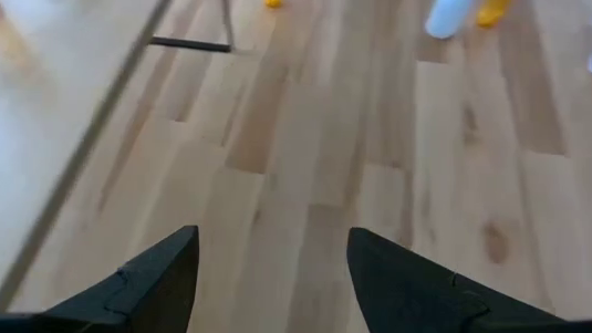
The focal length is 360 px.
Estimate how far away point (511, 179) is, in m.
0.312
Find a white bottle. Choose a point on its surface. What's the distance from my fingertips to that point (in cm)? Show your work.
Where the fingertips would meet: pixel (281, 245), depth ≈ 11.0 cm
White bottle: pixel (453, 3), depth ≈ 36.7 cm
Forward = object depth − fingertip depth = 36.7 − 11.0 = 25.7 cm
Right of the fingertips ≈ 20.2 cm
Down from the fingertips ≈ -20.4 cm
Distance = √(forward² + right² + down²) = √(25.7² + 20.2² + (-20.4)²) = 38.5 cm
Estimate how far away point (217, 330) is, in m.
0.269
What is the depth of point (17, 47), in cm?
21.7
